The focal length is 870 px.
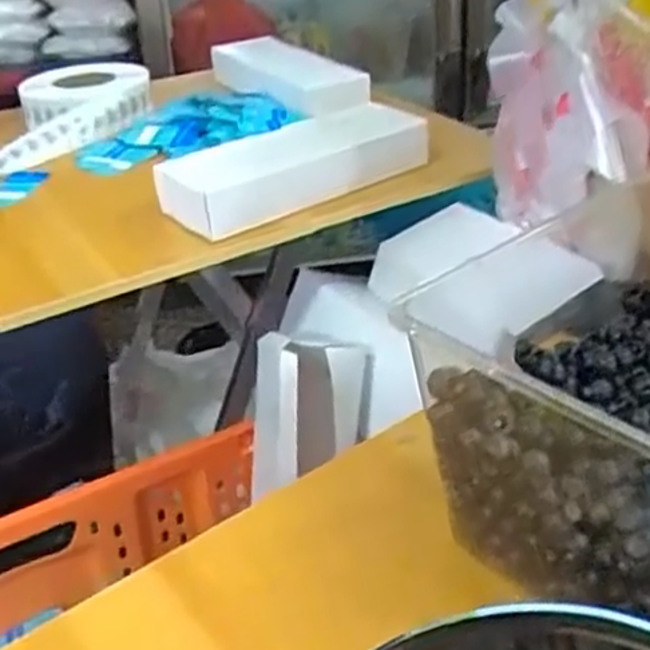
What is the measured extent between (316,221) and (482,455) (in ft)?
1.60

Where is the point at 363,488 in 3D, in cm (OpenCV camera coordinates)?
(2.2, 9.4, 50.2)

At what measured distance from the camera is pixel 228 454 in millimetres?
941

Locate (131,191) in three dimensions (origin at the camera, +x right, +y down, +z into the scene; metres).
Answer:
(-0.198, -0.137, 0.891)

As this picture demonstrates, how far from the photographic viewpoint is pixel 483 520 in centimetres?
43.1

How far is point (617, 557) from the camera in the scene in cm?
37.2

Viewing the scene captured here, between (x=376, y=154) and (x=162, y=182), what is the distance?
21.6 cm

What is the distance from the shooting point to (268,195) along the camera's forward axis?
86.0cm

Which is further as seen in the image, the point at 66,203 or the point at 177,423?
the point at 177,423

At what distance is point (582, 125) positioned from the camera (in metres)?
0.64

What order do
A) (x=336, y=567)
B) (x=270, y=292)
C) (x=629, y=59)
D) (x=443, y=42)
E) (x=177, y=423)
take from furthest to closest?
(x=443, y=42) > (x=177, y=423) > (x=270, y=292) > (x=629, y=59) > (x=336, y=567)

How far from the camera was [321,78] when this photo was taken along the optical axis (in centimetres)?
108.7

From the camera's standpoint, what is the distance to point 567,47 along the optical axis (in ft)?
2.14

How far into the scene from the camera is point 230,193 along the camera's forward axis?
32.58 inches

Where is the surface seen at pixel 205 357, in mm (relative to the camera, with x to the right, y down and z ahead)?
(-204, 55, 1497)

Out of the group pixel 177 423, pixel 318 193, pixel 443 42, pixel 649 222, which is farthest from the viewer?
pixel 443 42

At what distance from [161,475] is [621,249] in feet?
1.72

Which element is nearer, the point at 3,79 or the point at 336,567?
the point at 336,567

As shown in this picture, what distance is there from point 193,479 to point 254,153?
35.1cm

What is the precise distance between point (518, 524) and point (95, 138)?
832mm

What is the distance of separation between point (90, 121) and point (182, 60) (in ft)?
2.89

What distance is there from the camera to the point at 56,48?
164.0 centimetres

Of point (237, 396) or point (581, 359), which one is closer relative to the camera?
point (581, 359)
